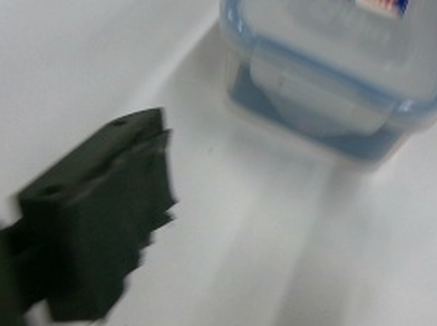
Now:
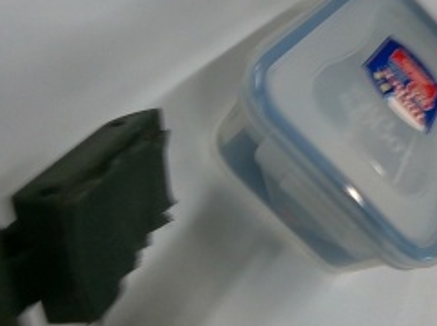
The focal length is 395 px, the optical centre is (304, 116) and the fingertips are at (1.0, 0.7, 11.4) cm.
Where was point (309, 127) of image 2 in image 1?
[287, 37]
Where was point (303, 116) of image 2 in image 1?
[280, 30]
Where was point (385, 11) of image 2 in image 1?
out of view
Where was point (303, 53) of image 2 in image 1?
out of view
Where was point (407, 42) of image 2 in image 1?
out of view
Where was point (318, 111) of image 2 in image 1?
[293, 23]
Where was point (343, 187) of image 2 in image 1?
[331, 74]
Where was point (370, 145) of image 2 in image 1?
[349, 37]
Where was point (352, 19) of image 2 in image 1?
out of view
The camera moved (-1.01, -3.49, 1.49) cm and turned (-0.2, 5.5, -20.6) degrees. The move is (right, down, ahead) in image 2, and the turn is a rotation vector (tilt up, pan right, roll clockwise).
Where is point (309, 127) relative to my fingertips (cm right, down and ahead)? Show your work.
In image 1: (287, 37)
Lens distortion: small
Corrected for the turn = (287, 37) rotated by (0.2, -5.5, 20.6) degrees = (279, 27)
Parallax in y = 27 - 127 = -100 px
Pixels from centre = 27 - 116 = -89 px
Depth = (focal length × move down - pixels from centre × move ahead) / parallax = (395 × (-3.49) - (-89) × 1.49) / (-100) = (-1378.55 - (-132.61)) / (-100) = -1245.94 / (-100) = 12.5 cm
Right of the camera = (x - centre x) × depth / focal length = (309 - 304) × 12.5 / 395 = 0.2 cm
Down from the camera = (y - centre y) × depth / focal length = (127 - 116) × 12.5 / 395 = 0.3 cm
Offset = (right, down, depth) - fingertips = (0.2, 0.3, 12.5) - (1.0, 0.7, 11.4) = (-0.8, -0.4, 1.1) cm
Between the fingers? maybe
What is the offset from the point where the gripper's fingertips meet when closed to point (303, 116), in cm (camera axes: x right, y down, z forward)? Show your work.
In image 1: (280, 30)
Lens distortion: small
Corrected for the turn = (280, 30) rotated by (0.2, -5.5, 20.6) degrees = (275, 18)
Parallax in y = 18 - 116 = -98 px
Pixels from centre = 18 - 116 = -98 px
Depth = (focal length × move down - pixels from centre × move ahead) / parallax = (395 × (-3.49) - (-98) × 1.49) / (-98) = (-1378.55 - (-146.02)) / (-98) = -1232.53 / (-98) = 12.6 cm
Right of the camera = (x - centre x) × depth / focal length = (303 - 304) × 12.6 / 395 = 0.0 cm
Down from the camera = (y - centre y) × depth / focal length = (116 - 116) × 12.6 / 395 = 0.0 cm
Offset = (right, down, depth) - fingertips = (0.0, 0.0, 12.6) - (1.0, 0.7, 11.4) = (-1.0, -0.7, 1.2) cm
Between the fingers? maybe
